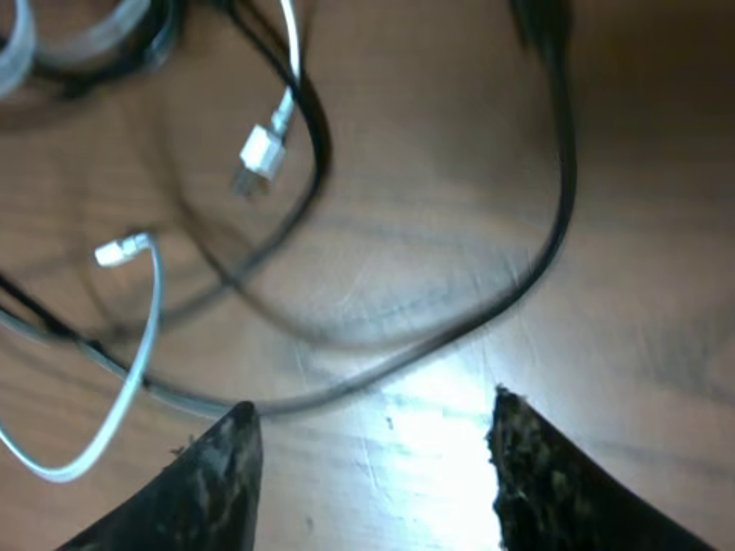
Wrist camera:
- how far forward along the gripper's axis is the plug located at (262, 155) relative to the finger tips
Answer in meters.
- ~0.124 m.
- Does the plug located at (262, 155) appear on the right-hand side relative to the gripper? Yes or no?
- No.
